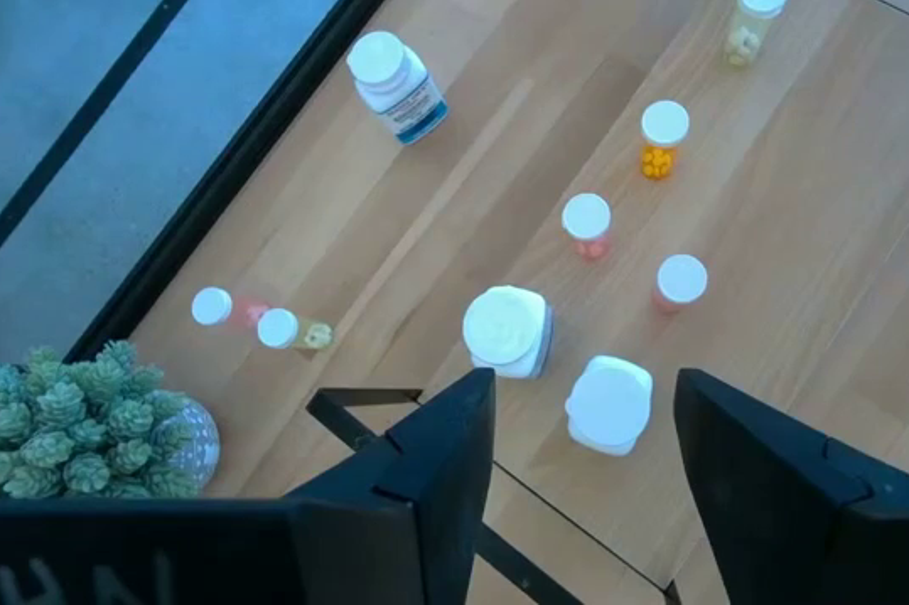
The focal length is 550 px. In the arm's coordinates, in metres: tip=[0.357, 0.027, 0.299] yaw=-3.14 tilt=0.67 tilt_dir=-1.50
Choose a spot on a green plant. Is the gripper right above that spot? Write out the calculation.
Green plant: pixel (76, 413)
Going straight down, the gripper lands at: (571, 462)
Gap right in the image ≈ -0.295 m
Gap up in the image ≈ 0.024 m
Image right, in the arm's axes = (cos(yaw), sin(yaw)) = (cos(-3.14), sin(-3.14)) = (-1.000, -0.002)
Image up, in the arm's axes = (-sin(yaw), cos(yaw)) = (0.002, -1.000)
Move = gap right * image right + gap up * image up = -0.295 * (-1.000, -0.002) + 0.024 * (0.002, -1.000) = (0.295, -0.023) m
Goal = tip + move = (0.357, 0.027) + (0.295, -0.023) = (0.652, 0.004) m
Length of the move = sqrt(0.295^2 + (-0.023)^2) = 0.296 m
Lined up (within 0.02 m)? 0.296 >= 0.02, so no
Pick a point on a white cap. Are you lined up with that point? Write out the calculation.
White cap: pixel (665, 122)
Going straight down, the gripper lands at: (571, 462)
Gap right in the image ≈ 0.056 m
Gap up in the image ≈ 0.184 m
Image right, in the arm's axes = (cos(yaw), sin(yaw)) = (cos(-3.14), sin(-3.14)) = (-1.000, -0.002)
Image up, in the arm's axes = (-sin(yaw), cos(yaw)) = (0.002, -1.000)
Move = gap right * image right + gap up * image up = 0.056 * (-1.000, -0.002) + 0.184 * (0.002, -1.000) = (-0.056, -0.184) m
Goal = tip + move = (0.357, 0.027) + (-0.056, -0.184) = (0.301, -0.157) m
Length of the move = sqrt((-0.056)^2 + (-0.184)^2) = 0.192 m
Lined up (within 0.02 m)? 0.192 >= 0.02, so no
